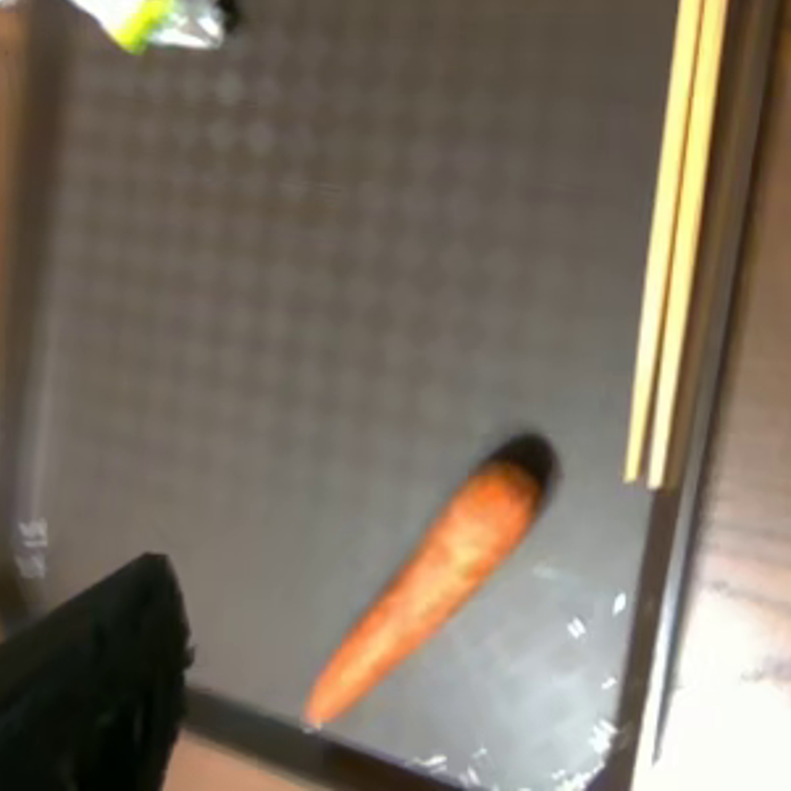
> Can I get the width of the carrot (metres)? Roughly is fine.
0.02
> Find the distance between the carrot and the camera. Measure in metres. Roughly is fine.
0.28
